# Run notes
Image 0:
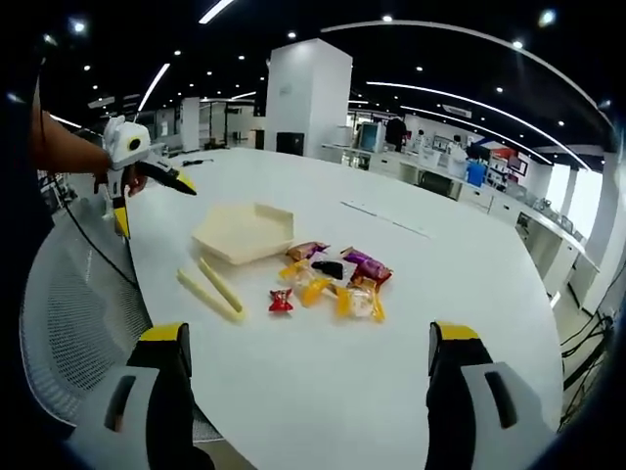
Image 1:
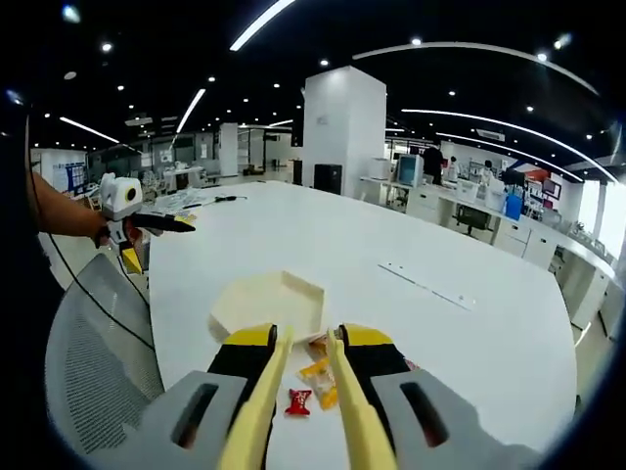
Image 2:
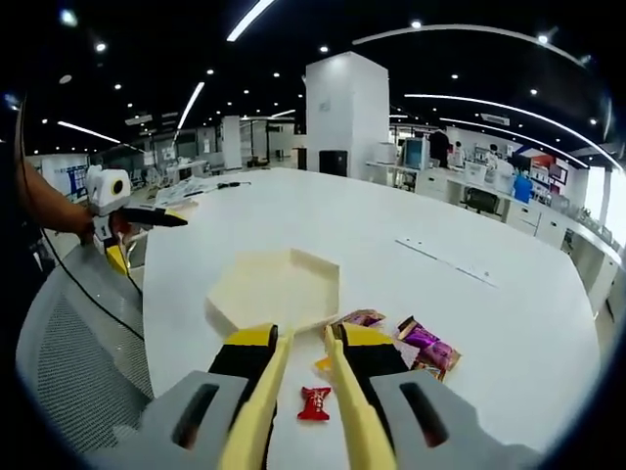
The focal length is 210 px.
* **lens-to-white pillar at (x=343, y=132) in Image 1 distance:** 276 centimetres
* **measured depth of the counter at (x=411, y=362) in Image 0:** 19 centimetres
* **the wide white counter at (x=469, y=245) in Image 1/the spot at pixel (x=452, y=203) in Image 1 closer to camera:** the wide white counter at (x=469, y=245) in Image 1
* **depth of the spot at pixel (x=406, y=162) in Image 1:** 225 centimetres
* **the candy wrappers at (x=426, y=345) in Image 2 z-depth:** 20 centimetres
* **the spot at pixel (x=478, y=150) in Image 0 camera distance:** 373 centimetres
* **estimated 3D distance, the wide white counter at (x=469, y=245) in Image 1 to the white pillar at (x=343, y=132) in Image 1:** 259 centimetres
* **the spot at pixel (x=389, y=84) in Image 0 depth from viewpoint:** 389 centimetres
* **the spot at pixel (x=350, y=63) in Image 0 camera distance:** 273 centimetres
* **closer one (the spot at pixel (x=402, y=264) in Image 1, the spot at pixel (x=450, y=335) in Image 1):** the spot at pixel (x=450, y=335) in Image 1
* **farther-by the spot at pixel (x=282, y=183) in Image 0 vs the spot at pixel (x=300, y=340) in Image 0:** 55 centimetres
